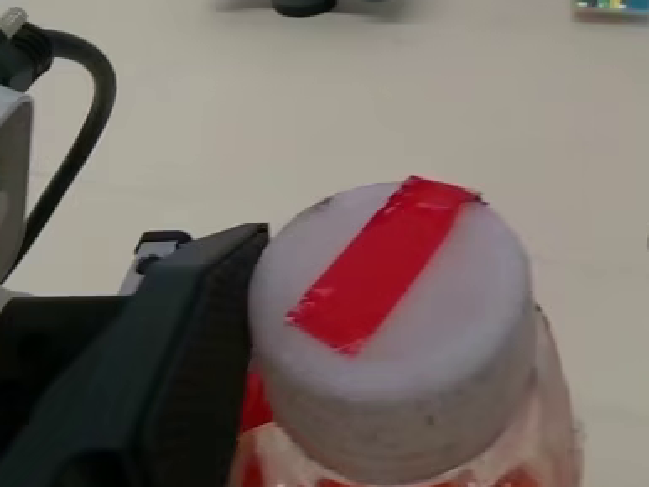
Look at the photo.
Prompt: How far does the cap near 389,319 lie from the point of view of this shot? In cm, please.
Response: 8.5 centimetres

